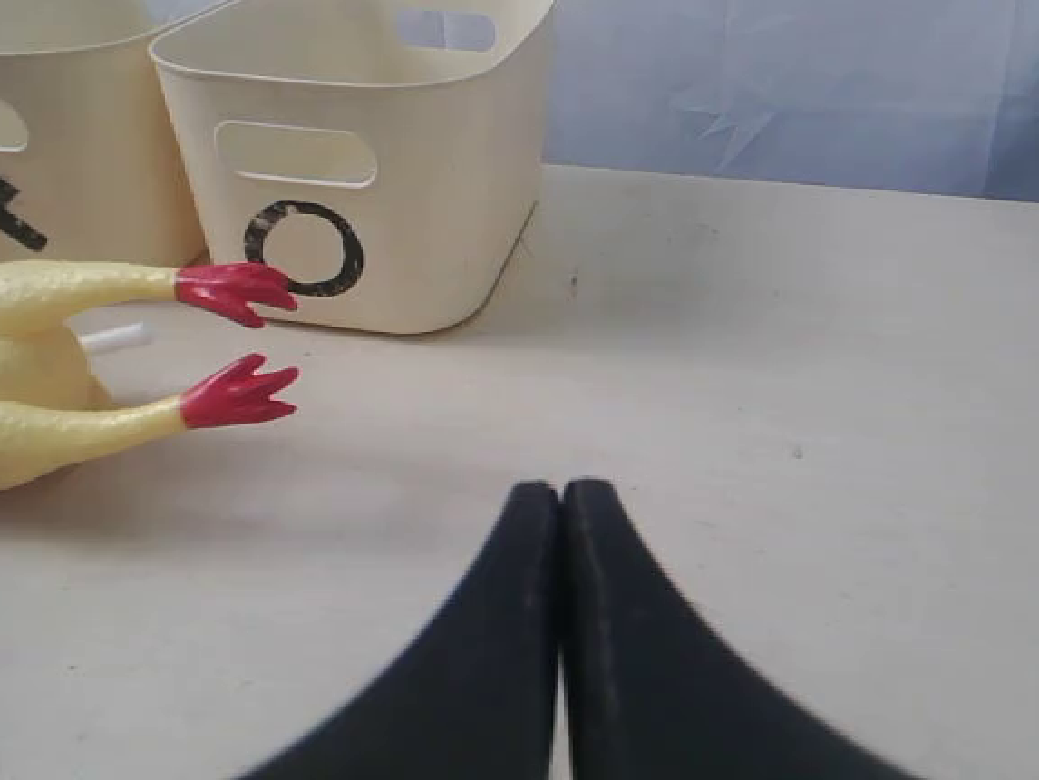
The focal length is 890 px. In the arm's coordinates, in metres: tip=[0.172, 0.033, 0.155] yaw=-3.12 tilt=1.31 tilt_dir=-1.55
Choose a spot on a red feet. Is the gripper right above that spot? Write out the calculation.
Red feet: pixel (240, 389)
Spot straight below the gripper: below the picture
Offset right in the picture ≈ -0.114 m
Offset up in the picture ≈ 0.174 m
Picture right, in the arm's axes = (cos(yaw), sin(yaw)) = (cos(-3.12), sin(-3.12)) = (-1.000, -0.022)
Picture up, in the arm's axes = (-sin(yaw), cos(yaw)) = (0.022, -1.000)
Move = offset right × picture right + offset up × picture up = -0.114 × (-1.000, -0.022) + 0.174 × (0.022, -1.000) = (0.118, -0.171) m
Target = tip + move = (0.172, 0.033) + (0.118, -0.171) = (0.290, -0.138) m
Distance to move = √(0.118² + (-0.171)²) = 0.208 m
Lined up (within 0.02 m)? 0.208 ≥ 0.02, so no
